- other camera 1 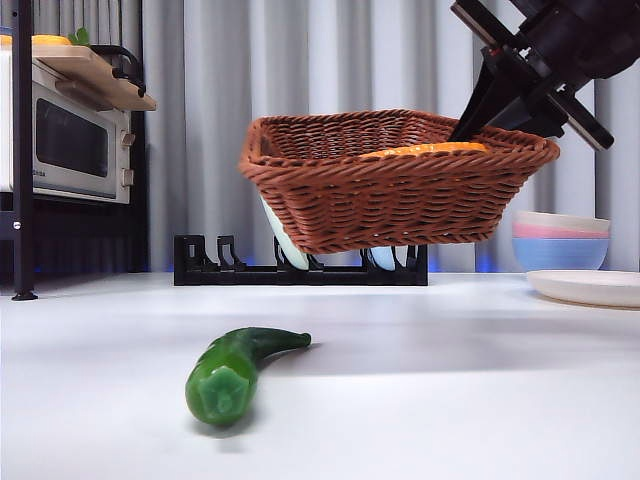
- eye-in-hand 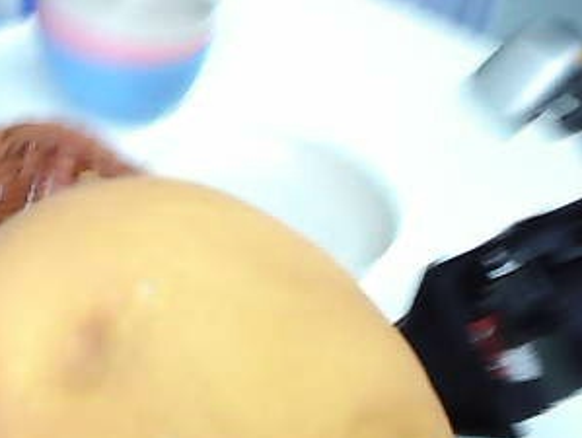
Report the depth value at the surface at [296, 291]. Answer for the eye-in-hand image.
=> 90 mm.
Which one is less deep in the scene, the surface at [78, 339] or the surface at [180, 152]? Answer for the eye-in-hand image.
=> The surface at [78, 339].
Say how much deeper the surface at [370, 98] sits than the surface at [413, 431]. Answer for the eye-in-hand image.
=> 776 mm.
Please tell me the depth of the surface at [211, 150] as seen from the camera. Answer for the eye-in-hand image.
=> 730 mm.
